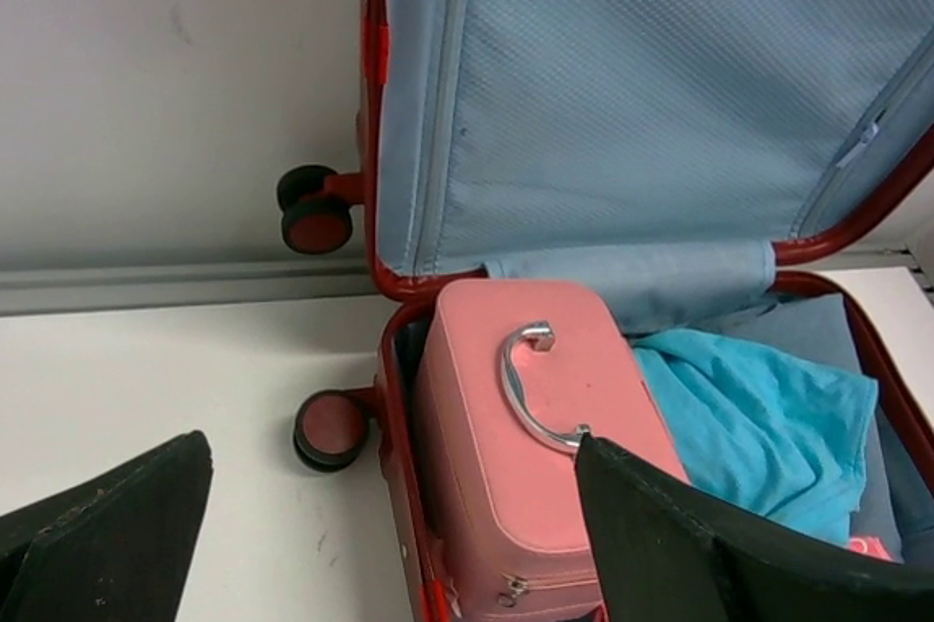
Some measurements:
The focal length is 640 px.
how far is the teal cloth seen at (769, 426) away from the gripper tips
[centimeters]
40.7 cm
Ignoring left-right and up-down, how far ahead of the fingers along the gripper's axis is the pink case seen at (505, 515), in centimeters?
7.1 cm
Do I correct left or right to get aligned with the small wheel seen at (319, 223)?
left
Relative to my gripper, is the pink case seen at (505, 515) on the left or the right?
right
What's the sideways correction so the jaws line up with the zipper seen at (441, 125), in centimeters?
2.1 cm right
